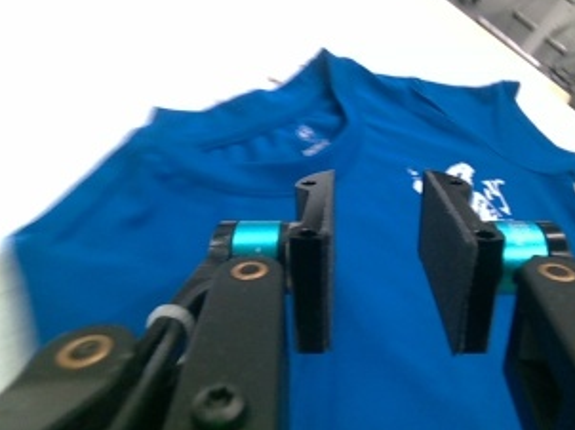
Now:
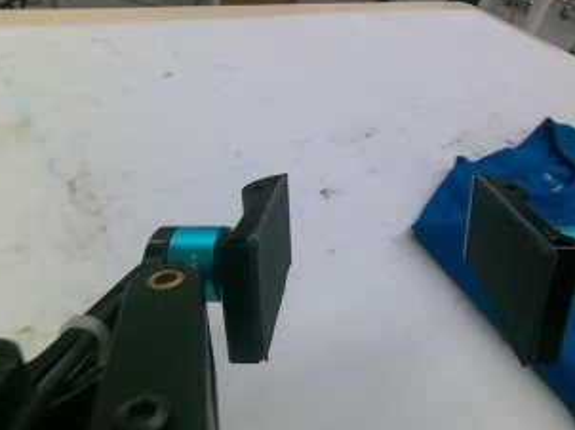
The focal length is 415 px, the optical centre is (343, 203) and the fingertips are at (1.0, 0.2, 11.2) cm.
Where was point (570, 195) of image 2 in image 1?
[329, 156]
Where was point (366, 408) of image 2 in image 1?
out of view
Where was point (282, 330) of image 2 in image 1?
out of view
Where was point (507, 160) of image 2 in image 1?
[253, 109]
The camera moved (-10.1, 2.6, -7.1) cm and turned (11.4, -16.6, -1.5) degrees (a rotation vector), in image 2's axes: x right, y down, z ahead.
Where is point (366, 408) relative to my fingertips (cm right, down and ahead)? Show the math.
Same point in image 1: out of view, so can't triangulate
Depth ~ 15.4 cm
Right of the camera = (x - centre x) * depth / focal length = (366 - 343) * 15.4 / 415 = 0.9 cm
Down from the camera = (y - centre y) * depth / focal length = (408 - 203) * 15.4 / 415 = 7.6 cm
From the fingertips = (right, down, depth) - fingertips = (0.9, 7.6, 15.4) - (1.0, 0.2, 11.2) = (-0.1, 7.4, 4.2) cm
Between the fingers? no
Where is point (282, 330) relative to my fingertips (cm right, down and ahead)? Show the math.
Same point in image 1: out of view, so can't triangulate
Depth ~ 17.0 cm
Right of the camera = (x - centre x) * depth / focal length = (282 - 343) * 17.0 / 415 = -2.5 cm
Down from the camera = (y - centre y) * depth / focal length = (330 - 203) * 17.0 / 415 = 5.2 cm
From the fingertips = (right, down, depth) - fingertips = (-2.5, 5.2, 17.0) - (1.0, 0.2, 11.2) = (-3.5, 5.0, 5.8) cm
Between the fingers? no
